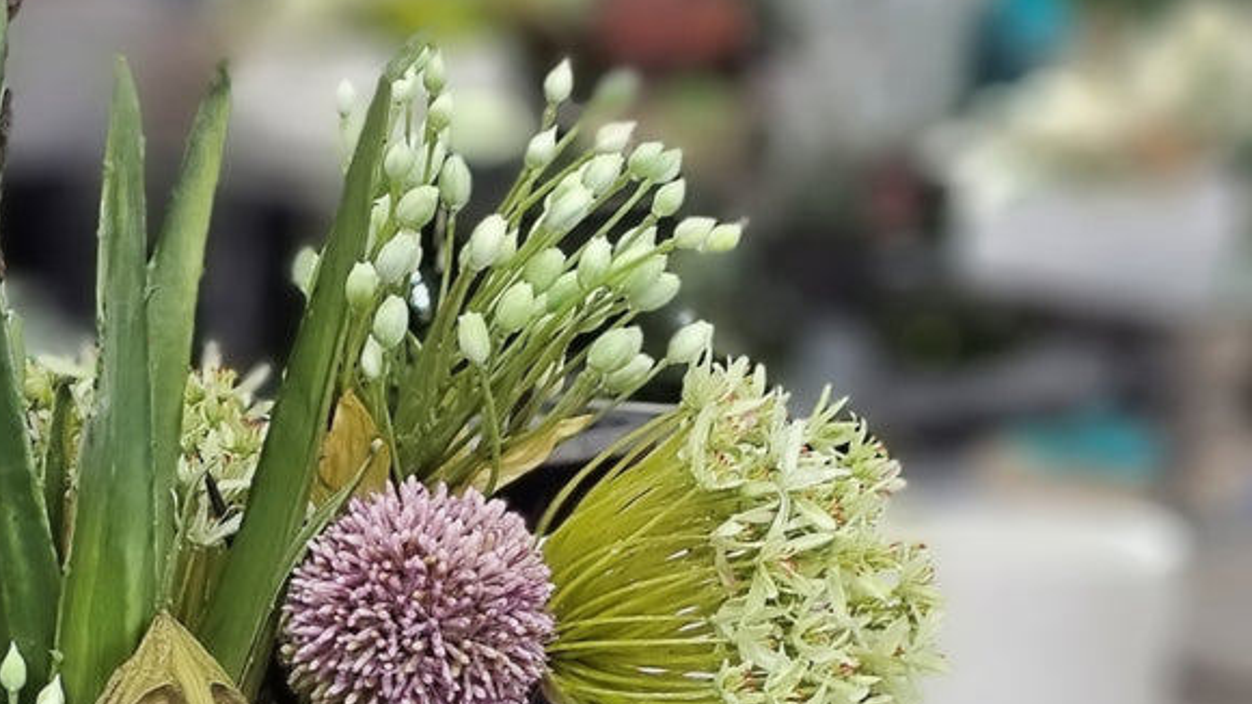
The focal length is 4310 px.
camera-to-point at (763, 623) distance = 1058 mm
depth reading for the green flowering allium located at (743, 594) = 1068 mm
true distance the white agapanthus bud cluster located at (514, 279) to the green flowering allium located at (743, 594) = 102 mm
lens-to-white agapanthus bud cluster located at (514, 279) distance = 1095 mm
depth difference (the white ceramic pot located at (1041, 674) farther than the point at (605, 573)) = 2881 mm
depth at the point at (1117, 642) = 3986 mm
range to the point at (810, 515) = 1050 mm
